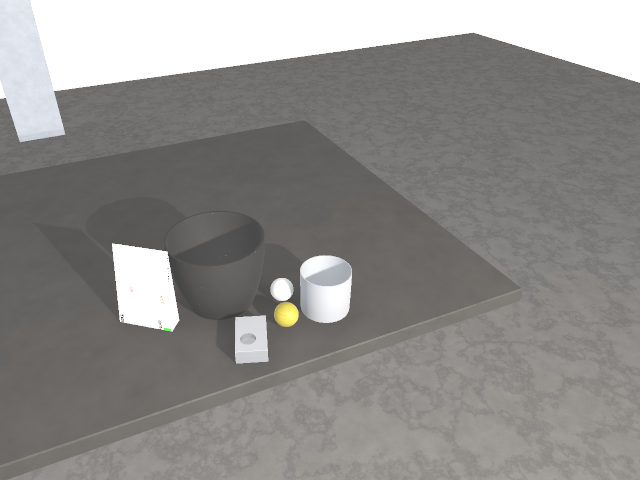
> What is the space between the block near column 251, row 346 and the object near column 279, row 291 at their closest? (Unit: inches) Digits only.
2.2
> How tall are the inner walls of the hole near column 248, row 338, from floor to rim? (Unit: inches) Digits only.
0.3
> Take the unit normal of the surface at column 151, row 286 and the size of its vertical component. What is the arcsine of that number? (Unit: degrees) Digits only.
11
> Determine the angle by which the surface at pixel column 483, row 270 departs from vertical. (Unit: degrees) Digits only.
90
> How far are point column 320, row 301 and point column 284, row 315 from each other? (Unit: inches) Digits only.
2.4
